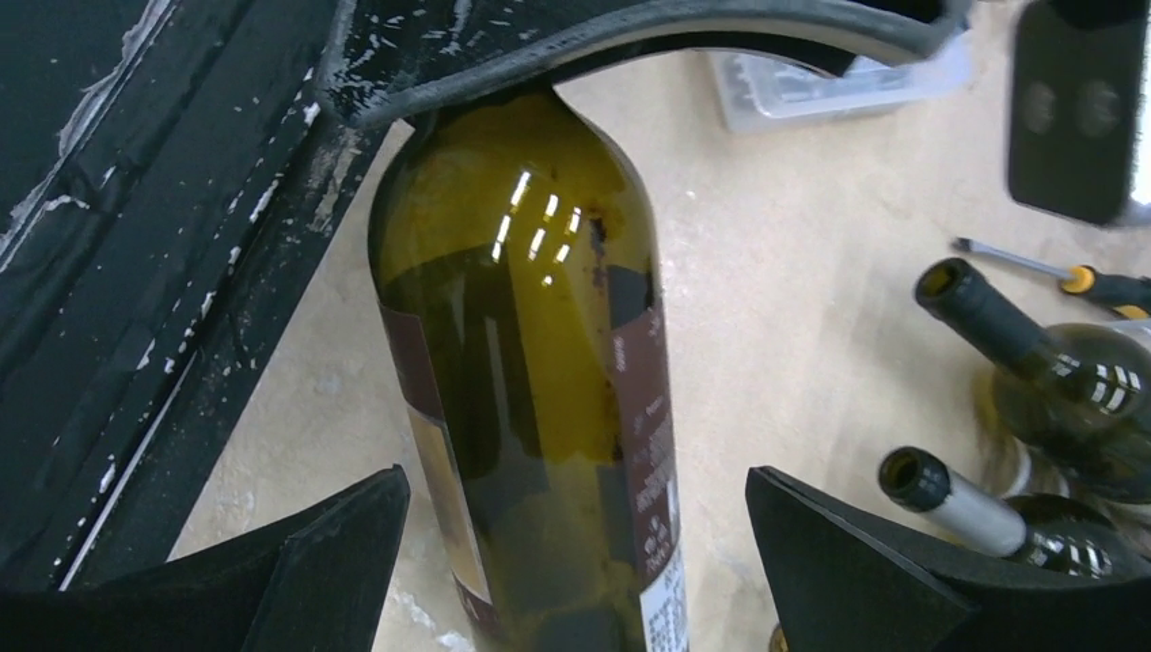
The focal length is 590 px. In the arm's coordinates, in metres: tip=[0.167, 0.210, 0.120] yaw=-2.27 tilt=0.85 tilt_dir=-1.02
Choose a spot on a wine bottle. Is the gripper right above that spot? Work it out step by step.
Wine bottle: at (1072, 367)
Going straight down, the gripper lands at: (576, 478)
Offset right in the picture ~ 0.285 m
Offset up in the picture ~ 0.028 m
Picture right, in the arm's axes = (cos(yaw), sin(yaw)) = (cos(-2.27), sin(-2.27)) = (-0.644, -0.765)
Picture up, in the arm's axes = (-sin(yaw), cos(yaw)) = (0.765, -0.644)
Move = offset right * picture right + offset up * picture up = 0.285 * (-0.644, -0.765) + 0.028 * (0.765, -0.644) = (-0.162, -0.236) m
Goal = tip + move = (0.167, 0.210) + (-0.162, -0.236) = (0.005, -0.026) m
Length of the move = sqrt((-0.162)**2 + (-0.236)**2) = 0.286 m
Lined up (within 0.02 m)? 0.286 >= 0.02, so no
